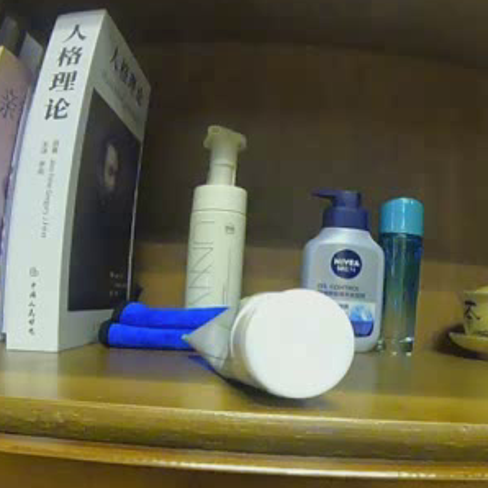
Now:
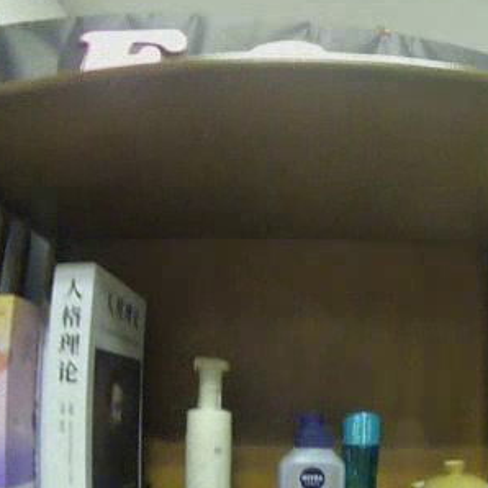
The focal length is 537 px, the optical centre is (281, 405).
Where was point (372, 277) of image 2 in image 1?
[406, 89]
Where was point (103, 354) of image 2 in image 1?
[102, 105]
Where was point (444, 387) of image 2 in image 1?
[485, 207]
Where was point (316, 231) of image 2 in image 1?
[347, 37]
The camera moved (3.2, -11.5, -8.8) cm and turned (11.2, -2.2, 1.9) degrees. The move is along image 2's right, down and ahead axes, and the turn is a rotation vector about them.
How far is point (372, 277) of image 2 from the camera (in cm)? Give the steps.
Match in image 1: (406, 89)
Lens distortion: too large to triangulate
Depth by eye ≈ 60.5 cm
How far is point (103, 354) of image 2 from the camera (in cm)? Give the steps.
Match in image 1: (102, 105)
Lens distortion: too large to triangulate
Depth by eye ≈ 42.5 cm
